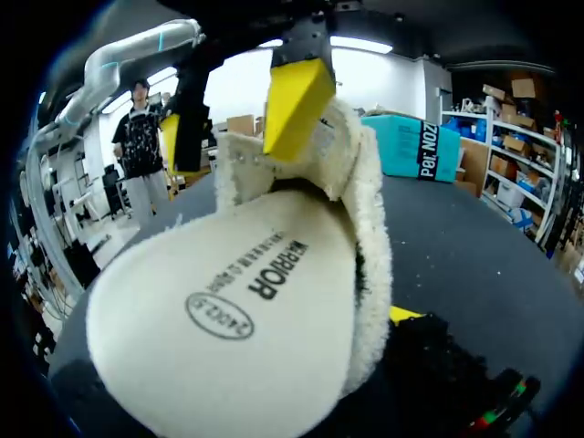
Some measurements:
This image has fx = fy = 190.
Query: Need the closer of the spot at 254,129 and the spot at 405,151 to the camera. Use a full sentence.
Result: Comparing the spot at 254,129 with the spot at 405,151, the nearer to the camera is the spot at 405,151.
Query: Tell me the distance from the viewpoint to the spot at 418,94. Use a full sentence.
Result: The depth of the spot at 418,94 is 95.3 inches.
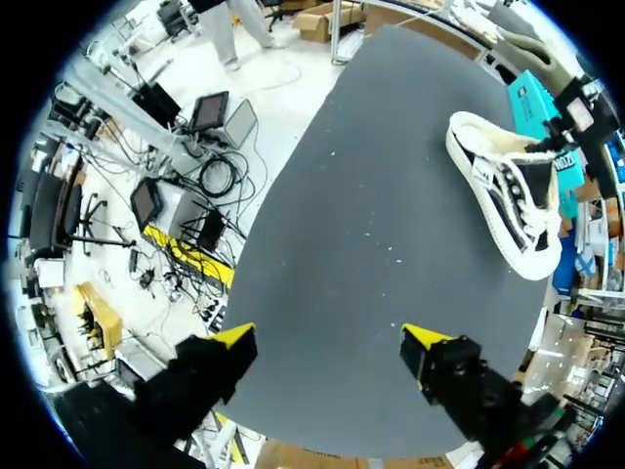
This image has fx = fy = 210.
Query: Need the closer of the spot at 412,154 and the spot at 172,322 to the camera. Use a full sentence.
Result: Comparing the spot at 412,154 with the spot at 172,322, the nearer to the camera is the spot at 412,154.
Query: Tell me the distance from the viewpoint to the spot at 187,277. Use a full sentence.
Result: The depth of the spot at 187,277 is 40.6 inches.
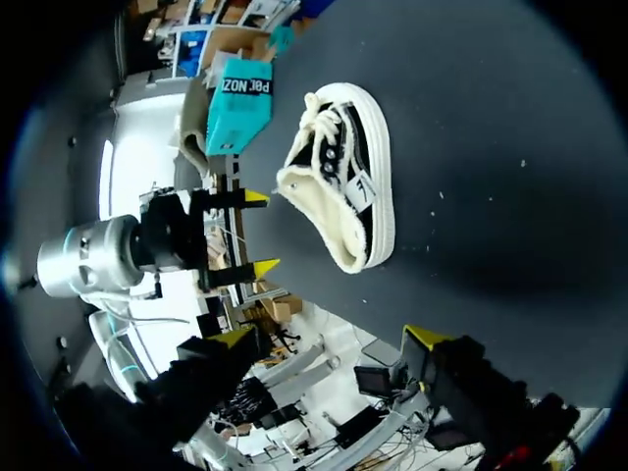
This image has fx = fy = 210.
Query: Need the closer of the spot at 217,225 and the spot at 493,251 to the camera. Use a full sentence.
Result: Comparing the spot at 217,225 with the spot at 493,251, the nearer to the camera is the spot at 493,251.
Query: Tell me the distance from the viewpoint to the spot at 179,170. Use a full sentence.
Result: The depth of the spot at 179,170 is 90.2 inches.
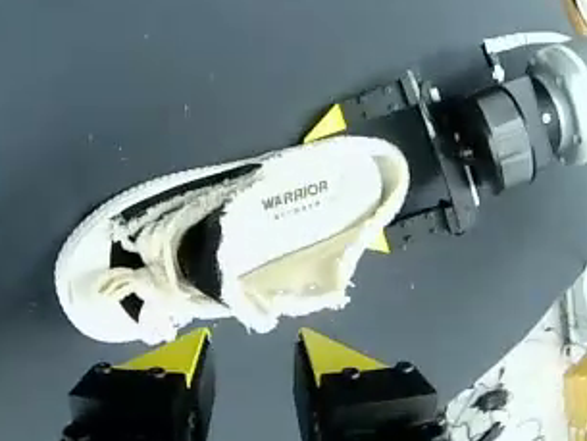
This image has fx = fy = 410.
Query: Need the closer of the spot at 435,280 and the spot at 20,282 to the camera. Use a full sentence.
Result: Comparing the spot at 435,280 with the spot at 20,282, the nearer to the camera is the spot at 20,282.
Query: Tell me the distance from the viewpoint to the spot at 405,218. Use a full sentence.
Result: The depth of the spot at 405,218 is 12.3 inches.
